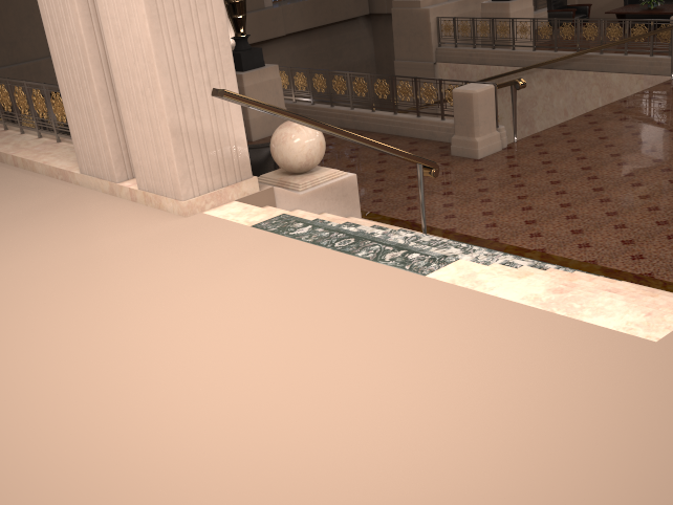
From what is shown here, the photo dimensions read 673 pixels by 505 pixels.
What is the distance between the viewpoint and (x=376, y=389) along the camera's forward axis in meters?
4.44

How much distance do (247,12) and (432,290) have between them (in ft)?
62.1

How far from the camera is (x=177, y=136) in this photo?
7.24 metres

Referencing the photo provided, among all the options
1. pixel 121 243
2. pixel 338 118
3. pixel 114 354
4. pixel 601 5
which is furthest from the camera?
pixel 601 5

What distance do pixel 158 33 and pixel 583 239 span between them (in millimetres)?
4183

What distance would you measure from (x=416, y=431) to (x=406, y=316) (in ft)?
3.97

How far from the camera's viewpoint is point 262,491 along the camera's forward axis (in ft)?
12.3

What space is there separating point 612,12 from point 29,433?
15.9 metres

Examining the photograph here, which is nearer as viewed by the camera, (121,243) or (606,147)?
(121,243)

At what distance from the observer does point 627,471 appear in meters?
3.58

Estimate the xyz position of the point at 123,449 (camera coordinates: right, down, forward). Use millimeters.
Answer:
(-985, 910, 4185)

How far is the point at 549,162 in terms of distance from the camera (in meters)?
10.9

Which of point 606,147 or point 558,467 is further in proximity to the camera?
point 606,147

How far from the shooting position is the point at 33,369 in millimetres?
5112

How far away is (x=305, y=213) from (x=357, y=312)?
9.21 ft

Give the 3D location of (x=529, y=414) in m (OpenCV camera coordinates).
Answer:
(0.86, 0.72, 4.06)

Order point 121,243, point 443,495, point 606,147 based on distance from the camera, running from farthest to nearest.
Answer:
1. point 606,147
2. point 121,243
3. point 443,495

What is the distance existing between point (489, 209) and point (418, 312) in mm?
4675

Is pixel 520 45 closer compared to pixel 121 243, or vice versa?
pixel 121 243

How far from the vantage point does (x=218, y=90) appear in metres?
6.72

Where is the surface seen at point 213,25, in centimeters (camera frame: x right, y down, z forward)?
(-94, -172, 728)

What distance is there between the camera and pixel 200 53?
23.8 feet

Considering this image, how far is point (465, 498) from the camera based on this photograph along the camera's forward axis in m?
3.54
